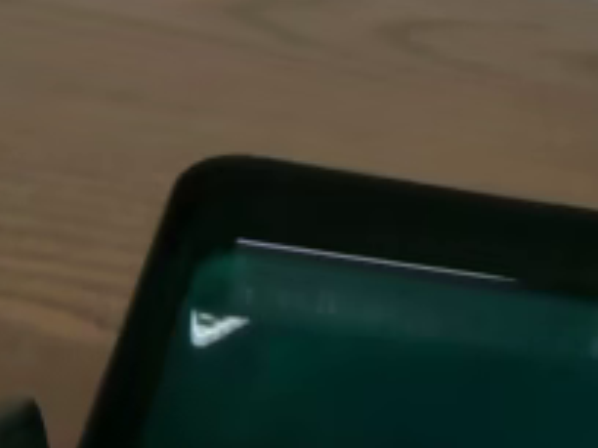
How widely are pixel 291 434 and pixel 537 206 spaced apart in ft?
0.387

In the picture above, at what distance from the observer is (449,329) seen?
0.338 m

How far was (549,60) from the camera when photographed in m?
0.516

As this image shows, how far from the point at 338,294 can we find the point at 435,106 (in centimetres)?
15.4

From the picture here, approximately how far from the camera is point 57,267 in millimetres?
352

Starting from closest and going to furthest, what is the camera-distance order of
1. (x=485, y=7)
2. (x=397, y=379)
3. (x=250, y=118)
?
(x=397, y=379)
(x=250, y=118)
(x=485, y=7)

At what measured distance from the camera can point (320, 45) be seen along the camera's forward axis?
498mm

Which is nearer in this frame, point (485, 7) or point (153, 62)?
point (153, 62)

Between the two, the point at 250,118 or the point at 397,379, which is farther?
the point at 250,118

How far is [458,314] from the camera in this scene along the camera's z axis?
34.2cm

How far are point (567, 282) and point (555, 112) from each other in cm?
15.1

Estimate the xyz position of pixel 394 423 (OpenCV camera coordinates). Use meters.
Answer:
(0.031, 0.062, 0.306)

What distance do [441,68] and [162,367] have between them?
0.252 m

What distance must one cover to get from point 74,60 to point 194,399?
0.215 m

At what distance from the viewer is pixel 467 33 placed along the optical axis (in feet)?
1.740

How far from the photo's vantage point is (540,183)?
0.423m

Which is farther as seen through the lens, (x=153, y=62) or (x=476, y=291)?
(x=153, y=62)

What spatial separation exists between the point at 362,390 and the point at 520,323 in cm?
6.7

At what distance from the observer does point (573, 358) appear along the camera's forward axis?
0.331 m

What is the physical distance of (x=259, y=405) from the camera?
307 mm

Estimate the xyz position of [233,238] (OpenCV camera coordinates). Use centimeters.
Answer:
(-2.3, 0.5, 35.2)

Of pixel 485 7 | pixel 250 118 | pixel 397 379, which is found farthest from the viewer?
pixel 485 7

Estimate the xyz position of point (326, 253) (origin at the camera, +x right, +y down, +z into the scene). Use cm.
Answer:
(1.1, 1.0, 35.5)
